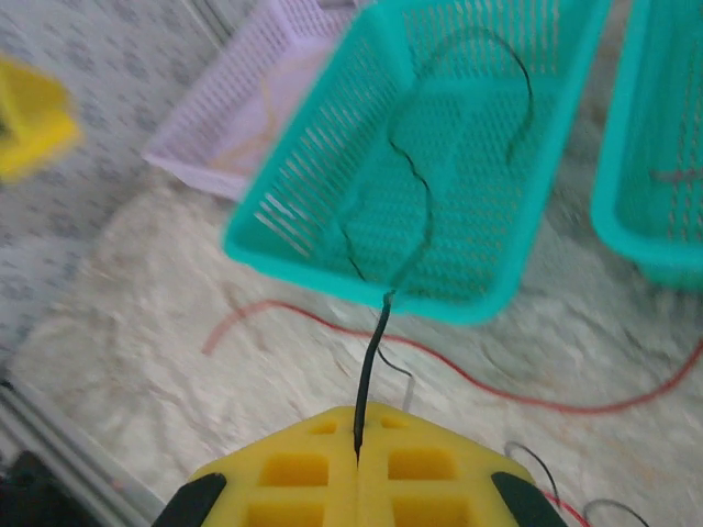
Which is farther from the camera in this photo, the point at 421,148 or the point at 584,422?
the point at 421,148

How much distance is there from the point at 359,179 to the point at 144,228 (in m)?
0.35

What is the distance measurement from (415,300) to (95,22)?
0.72m

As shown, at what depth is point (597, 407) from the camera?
0.30 metres

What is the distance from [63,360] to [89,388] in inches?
3.28

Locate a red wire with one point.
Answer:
(516, 401)

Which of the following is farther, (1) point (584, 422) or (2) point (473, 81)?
(2) point (473, 81)

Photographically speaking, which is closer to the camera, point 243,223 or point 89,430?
point 243,223

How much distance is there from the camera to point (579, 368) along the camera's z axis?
1.032 ft

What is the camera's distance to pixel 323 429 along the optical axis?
0.264ft

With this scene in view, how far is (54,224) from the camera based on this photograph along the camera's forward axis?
675 mm

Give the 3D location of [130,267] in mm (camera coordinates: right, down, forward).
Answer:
(-317, 5, 607)

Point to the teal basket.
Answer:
(320,265)

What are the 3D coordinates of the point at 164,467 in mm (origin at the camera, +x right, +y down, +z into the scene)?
(-186, 201, 420)

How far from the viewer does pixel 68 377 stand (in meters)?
0.55

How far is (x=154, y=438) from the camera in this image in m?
0.44

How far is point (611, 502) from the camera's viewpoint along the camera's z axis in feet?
0.89

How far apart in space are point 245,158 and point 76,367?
14.02 inches

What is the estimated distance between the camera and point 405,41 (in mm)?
498

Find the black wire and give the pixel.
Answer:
(379, 331)
